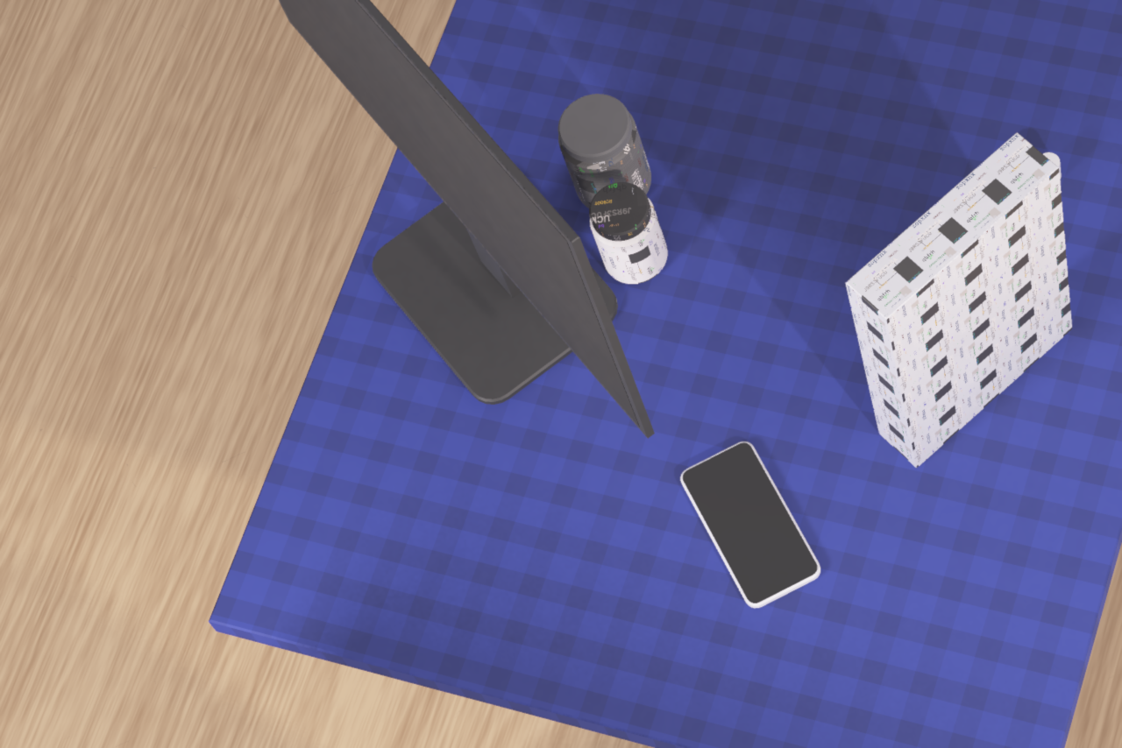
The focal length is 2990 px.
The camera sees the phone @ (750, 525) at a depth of 2.77 m.
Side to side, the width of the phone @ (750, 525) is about 0.07 m.
